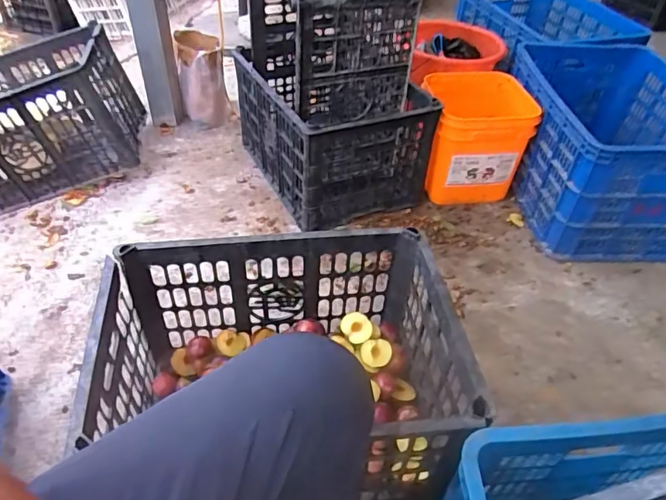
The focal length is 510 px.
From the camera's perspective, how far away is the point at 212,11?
2150 mm

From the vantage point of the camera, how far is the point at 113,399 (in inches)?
26.58

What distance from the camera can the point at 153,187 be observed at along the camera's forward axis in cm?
132.5

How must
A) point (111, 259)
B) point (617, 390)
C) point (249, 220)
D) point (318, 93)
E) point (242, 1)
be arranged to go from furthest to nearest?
point (242, 1) → point (249, 220) → point (318, 93) → point (617, 390) → point (111, 259)

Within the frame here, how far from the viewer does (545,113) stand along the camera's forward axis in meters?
1.182

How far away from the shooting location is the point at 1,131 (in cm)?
118.8

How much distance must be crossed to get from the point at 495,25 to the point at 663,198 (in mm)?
830

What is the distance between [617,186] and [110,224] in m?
1.131

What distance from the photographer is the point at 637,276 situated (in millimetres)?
1176

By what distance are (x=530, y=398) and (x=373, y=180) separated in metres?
0.630

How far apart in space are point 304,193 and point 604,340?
0.695 m

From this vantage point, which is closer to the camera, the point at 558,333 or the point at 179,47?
the point at 558,333

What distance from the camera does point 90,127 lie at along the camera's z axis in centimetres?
126.9

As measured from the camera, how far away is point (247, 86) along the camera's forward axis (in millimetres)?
1313

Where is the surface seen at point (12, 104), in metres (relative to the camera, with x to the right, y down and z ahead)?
(-0.748, -0.340, 1.162)

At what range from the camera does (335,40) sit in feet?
3.484

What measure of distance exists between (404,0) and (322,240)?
0.570 m

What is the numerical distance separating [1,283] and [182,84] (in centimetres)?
75.8

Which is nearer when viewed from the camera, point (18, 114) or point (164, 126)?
point (18, 114)

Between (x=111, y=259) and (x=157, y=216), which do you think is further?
(x=157, y=216)

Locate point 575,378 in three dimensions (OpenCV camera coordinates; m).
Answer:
(0.459, 0.242, 0.969)

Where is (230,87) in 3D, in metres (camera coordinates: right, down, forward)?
(-0.356, -0.564, 1.751)

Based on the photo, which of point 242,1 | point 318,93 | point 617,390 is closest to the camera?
point 617,390
